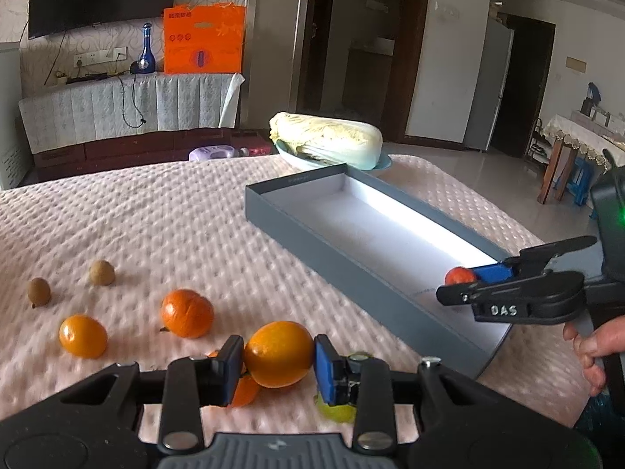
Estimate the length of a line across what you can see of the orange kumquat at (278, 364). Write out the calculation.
True span ≈ 3.1 cm
Endpoints: (278, 321), (278, 388)
Span in pixels = 388 - 321 = 67 px
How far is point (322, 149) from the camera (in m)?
0.521
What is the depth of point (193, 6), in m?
1.202
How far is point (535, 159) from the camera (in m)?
3.088
